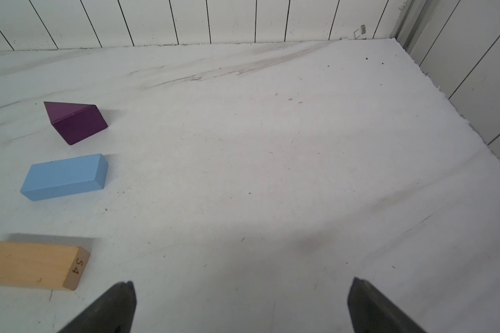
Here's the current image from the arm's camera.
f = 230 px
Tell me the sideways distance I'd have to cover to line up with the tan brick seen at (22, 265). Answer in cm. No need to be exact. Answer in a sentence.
The lateral move that lines the hand up with the tan brick seen at (22, 265) is 15 centimeters left.
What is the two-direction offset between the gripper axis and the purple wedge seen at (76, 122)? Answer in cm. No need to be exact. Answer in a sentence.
The alignment correction needed for the purple wedge seen at (76, 122) in the gripper's frame is 17 centimeters left and 2 centimeters up.
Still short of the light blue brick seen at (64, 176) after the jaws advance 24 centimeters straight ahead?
nope
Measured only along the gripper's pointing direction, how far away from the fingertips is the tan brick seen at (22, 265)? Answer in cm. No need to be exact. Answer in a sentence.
The along-axis distance from the fingertips to the tan brick seen at (22, 265) works out to 5 centimeters.
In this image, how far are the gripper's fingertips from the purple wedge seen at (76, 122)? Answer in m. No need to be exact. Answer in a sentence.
The gap from the gripper tips to the purple wedge seen at (76, 122) is around 0.23 meters.
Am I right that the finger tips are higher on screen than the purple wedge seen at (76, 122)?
Nope.
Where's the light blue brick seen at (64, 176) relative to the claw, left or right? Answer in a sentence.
To center on the light blue brick seen at (64, 176), the arm must translate left.
